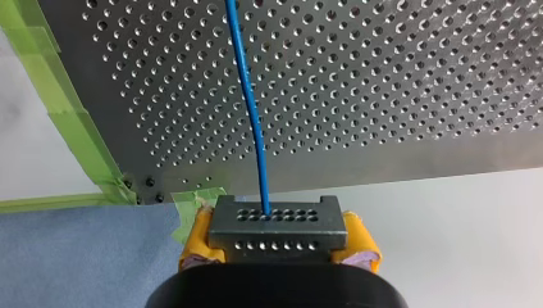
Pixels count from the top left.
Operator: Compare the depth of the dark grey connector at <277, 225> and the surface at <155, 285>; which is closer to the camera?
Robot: The dark grey connector at <277, 225>.
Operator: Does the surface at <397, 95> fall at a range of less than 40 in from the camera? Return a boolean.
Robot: True
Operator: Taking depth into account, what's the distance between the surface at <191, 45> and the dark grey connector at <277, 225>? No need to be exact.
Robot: Around 11 in.
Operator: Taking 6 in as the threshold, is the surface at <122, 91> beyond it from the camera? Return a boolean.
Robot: True
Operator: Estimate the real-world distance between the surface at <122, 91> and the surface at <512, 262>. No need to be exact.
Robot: Around 35 in.
